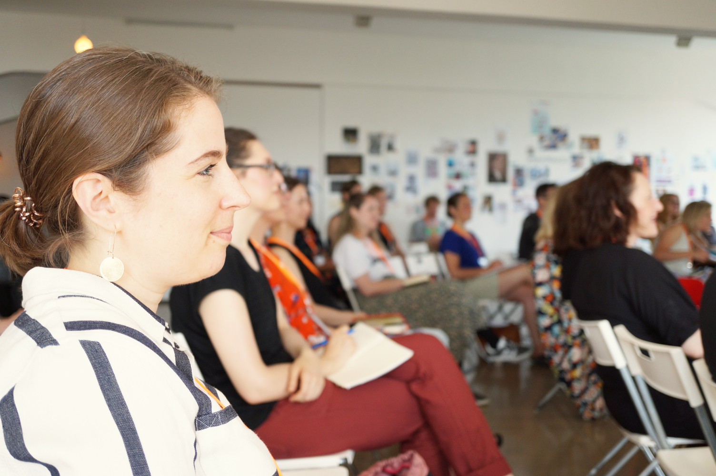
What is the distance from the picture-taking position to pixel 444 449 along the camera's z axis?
1.57m

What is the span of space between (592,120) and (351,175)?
3.18 m

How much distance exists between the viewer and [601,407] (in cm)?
287

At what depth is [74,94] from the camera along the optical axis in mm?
685

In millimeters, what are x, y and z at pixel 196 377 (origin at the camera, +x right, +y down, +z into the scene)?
(-230, 198, 768)

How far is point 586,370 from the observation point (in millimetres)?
2713

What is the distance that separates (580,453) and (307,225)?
3.41 meters

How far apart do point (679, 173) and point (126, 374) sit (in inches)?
304

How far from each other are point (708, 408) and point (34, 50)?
3.04m

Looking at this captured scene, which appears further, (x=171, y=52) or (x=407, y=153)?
(x=407, y=153)

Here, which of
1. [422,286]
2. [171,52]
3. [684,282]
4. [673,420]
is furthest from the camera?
[171,52]

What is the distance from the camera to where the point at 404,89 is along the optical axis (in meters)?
6.30

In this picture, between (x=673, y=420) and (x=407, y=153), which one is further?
(x=407, y=153)

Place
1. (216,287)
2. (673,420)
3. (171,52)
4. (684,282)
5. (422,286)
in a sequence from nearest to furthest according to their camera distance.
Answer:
(216,287)
(673,420)
(684,282)
(422,286)
(171,52)

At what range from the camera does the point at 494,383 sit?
3.55 metres

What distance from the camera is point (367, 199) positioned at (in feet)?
12.7

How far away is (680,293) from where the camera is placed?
5.91 feet

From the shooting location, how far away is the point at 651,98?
6.88 m

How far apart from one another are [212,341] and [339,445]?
466mm

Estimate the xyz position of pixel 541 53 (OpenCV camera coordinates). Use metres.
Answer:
(2.24, -2.25, 6.57)

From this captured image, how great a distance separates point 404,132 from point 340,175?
3.08 feet

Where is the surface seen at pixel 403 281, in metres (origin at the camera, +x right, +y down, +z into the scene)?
(0.30, 0.29, 3.59)

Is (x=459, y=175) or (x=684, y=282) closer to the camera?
(x=684, y=282)
